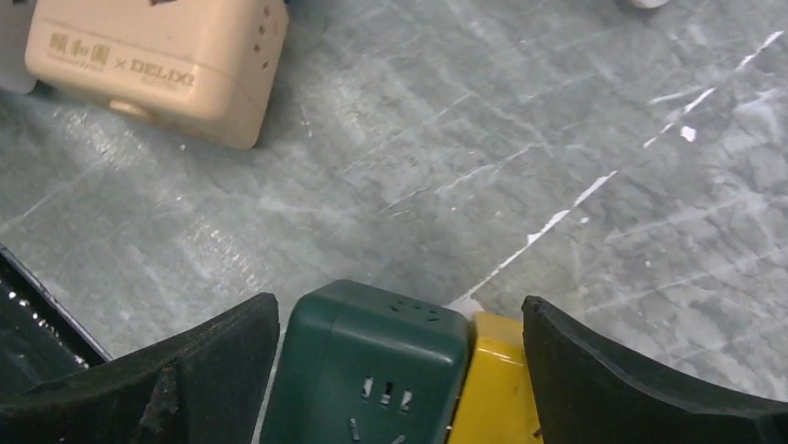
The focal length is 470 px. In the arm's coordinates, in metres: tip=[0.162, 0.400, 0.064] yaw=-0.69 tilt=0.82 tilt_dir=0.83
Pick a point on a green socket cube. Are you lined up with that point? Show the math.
Green socket cube: pixel (378, 345)
Where the gripper would land if lowered straight down: (398, 297)
Gap right in the image: about -0.006 m
Gap up in the image: about -0.011 m
Image right, in the arm's axes = (cos(yaw), sin(yaw)) = (cos(-0.69), sin(-0.69)) = (0.771, -0.637)
Image up, in the arm's axes = (-sin(yaw), cos(yaw)) = (0.637, 0.771)
Move = gap right * image right + gap up * image up = -0.006 * (0.771, -0.637) + (-0.011) * (0.637, 0.771) = (-0.012, -0.005) m
New position = tip + move = (0.162, 0.400) + (-0.012, -0.005) = (0.150, 0.395) m
Distance to move = sqrt((-0.012)^2 + (-0.005)^2) = 0.013 m
Lined up (within 0.02 m)? 0.013 < 0.02, so yes
